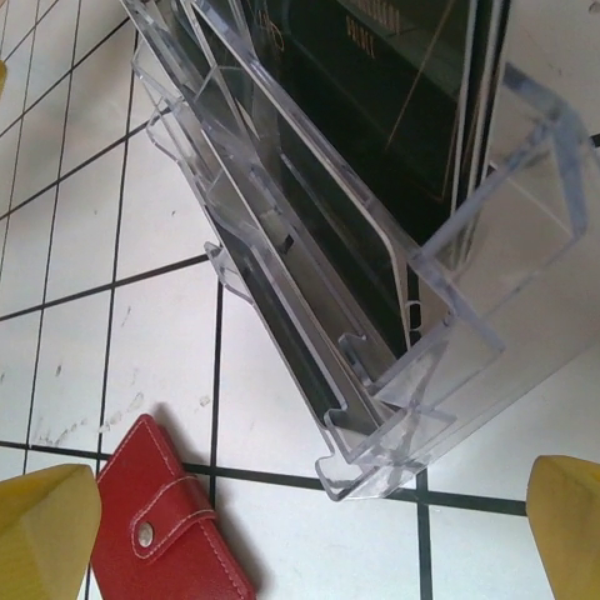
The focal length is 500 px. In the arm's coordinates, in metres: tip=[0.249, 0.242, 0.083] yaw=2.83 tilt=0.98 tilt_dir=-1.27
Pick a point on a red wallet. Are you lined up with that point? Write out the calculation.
Red wallet: pixel (159, 546)
Where the gripper would land, going straight down: (469, 471)
Error right in the picture ≈ -0.128 m
Error up in the picture ≈ -0.031 m
Picture right, in the arm's axes = (cos(yaw), sin(yaw)) = (cos(2.83), sin(2.83)) = (-0.952, 0.307)
Picture up, in the arm's axes = (-sin(yaw), cos(yaw)) = (-0.307, -0.952)
Move = error right × picture right + error up × picture up = -0.128 × (-0.952, 0.307) + (-0.031) × (-0.307, -0.952) = (0.131, -0.010) m
New position = tip + move = (0.249, 0.242) + (0.131, -0.010) = (0.380, 0.232) m
Length of the move = √(0.131² + (-0.010)²) = 0.131 m
Lined up (within 0.02 m)? 0.131 ≥ 0.02, so no
